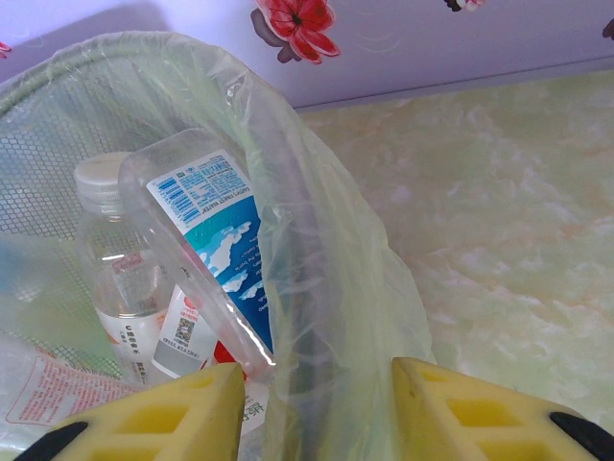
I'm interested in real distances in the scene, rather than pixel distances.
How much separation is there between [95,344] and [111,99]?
0.525 feet

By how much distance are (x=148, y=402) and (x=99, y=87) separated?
0.511ft

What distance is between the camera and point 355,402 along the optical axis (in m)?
0.073

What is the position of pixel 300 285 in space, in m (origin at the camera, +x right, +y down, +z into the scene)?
(-0.002, 0.011, 0.079)

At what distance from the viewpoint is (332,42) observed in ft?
1.281

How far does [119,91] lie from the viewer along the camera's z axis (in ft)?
0.556

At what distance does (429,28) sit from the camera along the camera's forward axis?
0.357m

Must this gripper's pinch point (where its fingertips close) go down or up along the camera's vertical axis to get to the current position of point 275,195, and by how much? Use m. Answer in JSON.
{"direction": "up", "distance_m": 0.045}

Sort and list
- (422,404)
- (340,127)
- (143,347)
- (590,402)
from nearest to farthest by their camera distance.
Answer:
(422,404) < (143,347) < (590,402) < (340,127)

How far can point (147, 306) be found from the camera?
0.746 feet

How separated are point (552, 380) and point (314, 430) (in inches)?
11.47

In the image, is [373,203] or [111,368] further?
[373,203]

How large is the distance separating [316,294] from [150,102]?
13.8cm

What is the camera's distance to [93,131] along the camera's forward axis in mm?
194

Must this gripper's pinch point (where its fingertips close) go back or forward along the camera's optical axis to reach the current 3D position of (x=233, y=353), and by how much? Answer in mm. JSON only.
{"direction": "forward", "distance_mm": 76}

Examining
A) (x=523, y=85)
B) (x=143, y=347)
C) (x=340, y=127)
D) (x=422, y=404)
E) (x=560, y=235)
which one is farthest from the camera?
(x=340, y=127)

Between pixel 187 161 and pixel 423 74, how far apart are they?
336mm

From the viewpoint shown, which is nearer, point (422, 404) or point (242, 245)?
point (422, 404)

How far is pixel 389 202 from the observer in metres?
0.385

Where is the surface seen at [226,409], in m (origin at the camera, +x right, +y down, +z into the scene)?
(-0.017, 0.037, 0.077)

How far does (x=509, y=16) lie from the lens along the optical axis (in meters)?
0.333

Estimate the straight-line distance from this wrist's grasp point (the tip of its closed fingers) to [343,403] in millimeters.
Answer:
22

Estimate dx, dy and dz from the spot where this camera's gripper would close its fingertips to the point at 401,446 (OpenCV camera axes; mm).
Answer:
(19, 12, -9)

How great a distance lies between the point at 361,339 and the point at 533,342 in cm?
28.3

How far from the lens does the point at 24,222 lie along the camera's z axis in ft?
0.722

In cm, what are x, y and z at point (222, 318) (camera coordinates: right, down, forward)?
(-3.8, 3.8, 16.2)
